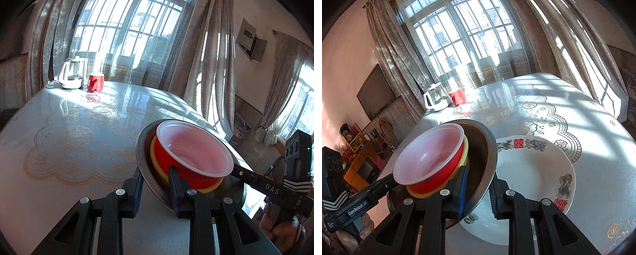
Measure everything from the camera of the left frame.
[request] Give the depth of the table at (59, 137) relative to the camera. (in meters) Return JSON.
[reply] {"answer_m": 0.24}
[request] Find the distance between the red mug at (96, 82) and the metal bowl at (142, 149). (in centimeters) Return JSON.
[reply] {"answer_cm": 53}
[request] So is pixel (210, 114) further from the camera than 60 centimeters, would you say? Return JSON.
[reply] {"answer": true}
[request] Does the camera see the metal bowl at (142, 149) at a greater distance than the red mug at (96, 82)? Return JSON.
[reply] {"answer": false}
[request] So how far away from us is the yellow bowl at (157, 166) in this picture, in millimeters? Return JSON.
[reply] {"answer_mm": 120}
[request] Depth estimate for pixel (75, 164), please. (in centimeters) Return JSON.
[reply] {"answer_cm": 21}
